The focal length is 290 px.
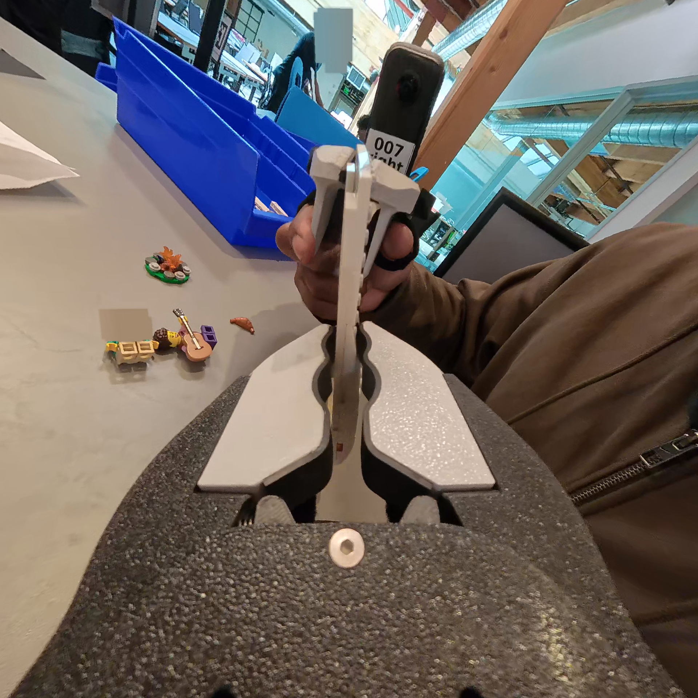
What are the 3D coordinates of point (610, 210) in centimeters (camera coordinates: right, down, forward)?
(340.4, -180.7, 381.6)

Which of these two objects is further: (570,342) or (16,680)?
(570,342)

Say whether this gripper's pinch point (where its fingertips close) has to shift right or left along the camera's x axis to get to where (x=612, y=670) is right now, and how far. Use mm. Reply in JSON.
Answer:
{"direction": "right", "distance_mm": 35}

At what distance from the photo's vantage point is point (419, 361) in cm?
10.1

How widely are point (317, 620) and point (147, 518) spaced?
1.53 inches

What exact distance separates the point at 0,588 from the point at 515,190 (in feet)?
16.86

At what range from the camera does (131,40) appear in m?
0.33

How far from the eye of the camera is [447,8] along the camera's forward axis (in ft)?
14.15

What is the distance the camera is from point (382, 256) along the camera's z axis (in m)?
0.20

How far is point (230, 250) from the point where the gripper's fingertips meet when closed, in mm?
252

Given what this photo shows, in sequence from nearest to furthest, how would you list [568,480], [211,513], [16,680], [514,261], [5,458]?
[211,513] → [16,680] → [5,458] → [568,480] → [514,261]

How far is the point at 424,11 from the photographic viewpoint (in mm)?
4432

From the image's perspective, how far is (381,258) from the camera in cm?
20.4

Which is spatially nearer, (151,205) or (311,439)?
(311,439)

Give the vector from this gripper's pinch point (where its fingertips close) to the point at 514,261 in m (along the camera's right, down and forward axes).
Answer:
(0.394, -0.198, 0.553)

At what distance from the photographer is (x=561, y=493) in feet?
0.20

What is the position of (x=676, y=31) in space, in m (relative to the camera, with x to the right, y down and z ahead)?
(2.314, -2.244, 2.070)

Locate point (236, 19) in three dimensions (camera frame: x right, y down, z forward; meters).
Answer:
(-1.818, -5.308, 4.717)

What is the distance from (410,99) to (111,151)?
1.111 feet

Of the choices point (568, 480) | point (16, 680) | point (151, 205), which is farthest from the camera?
point (151, 205)

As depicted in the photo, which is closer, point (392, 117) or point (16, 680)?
point (16, 680)

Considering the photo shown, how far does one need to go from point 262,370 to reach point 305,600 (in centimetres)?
6.5

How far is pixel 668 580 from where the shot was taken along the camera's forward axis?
0.15 metres

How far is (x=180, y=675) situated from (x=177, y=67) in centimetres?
59.9

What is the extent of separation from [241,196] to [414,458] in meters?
0.32

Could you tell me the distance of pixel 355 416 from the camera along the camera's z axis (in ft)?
0.44

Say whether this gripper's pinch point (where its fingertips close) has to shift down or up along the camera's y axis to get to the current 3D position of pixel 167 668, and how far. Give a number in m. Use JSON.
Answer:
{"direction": "down", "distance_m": 0.051}
